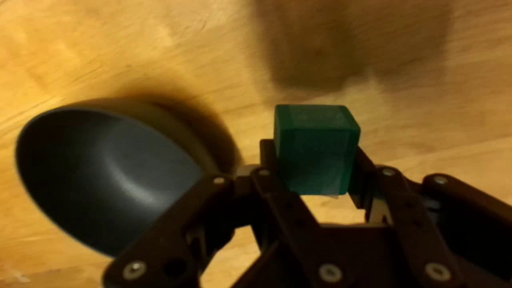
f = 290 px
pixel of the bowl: [96, 168]
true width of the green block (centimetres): 3.8
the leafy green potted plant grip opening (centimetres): Not in frame.
